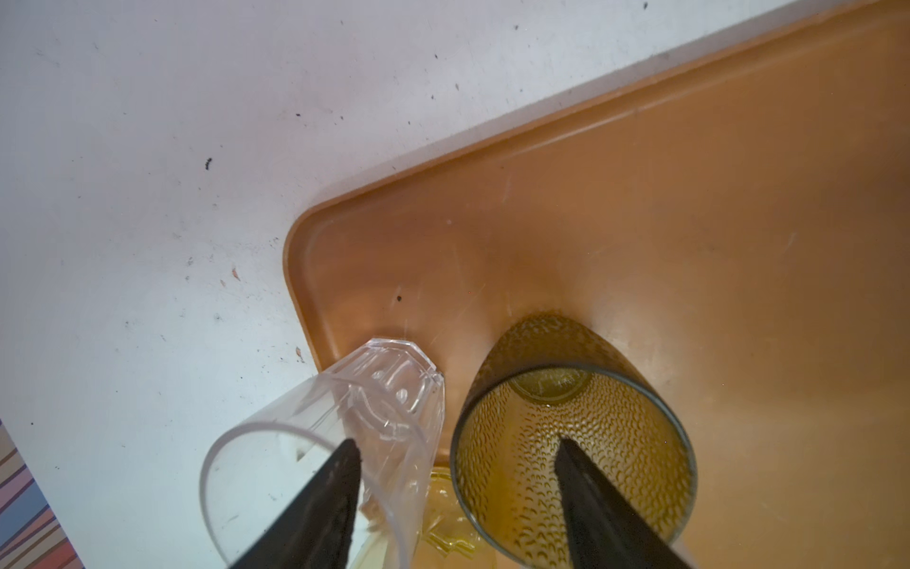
In the tool frame, the up-or-down offset from the tool line to the orange-brown rectangular tray located at x=696, y=212 is 4.7 centimeters up.
Projected onto the approach axis, the distance from the fingertips to the orange-brown rectangular tray located at x=696, y=212 comes to 8.2 centimeters.
Taken left-right from the claw, the orange-brown rectangular tray located at x=696, y=212 is located 11.2 centimeters right.
